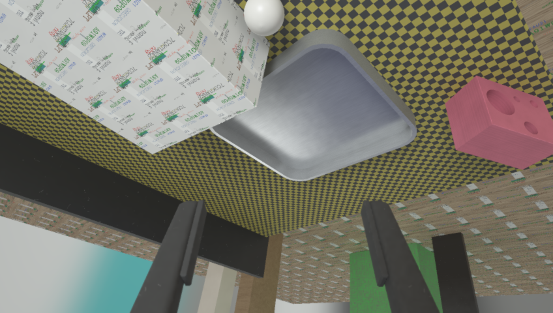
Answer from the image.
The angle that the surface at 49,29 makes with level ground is 0°.
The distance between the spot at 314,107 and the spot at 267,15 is 18 centimeters.
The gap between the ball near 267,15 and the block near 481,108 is 25 centimeters.
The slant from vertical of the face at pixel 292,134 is 90°.
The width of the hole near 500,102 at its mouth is 4 centimeters.
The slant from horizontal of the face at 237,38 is 90°.
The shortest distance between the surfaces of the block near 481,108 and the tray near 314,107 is 4 centimeters.
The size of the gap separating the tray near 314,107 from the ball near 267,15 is 4 centimeters.
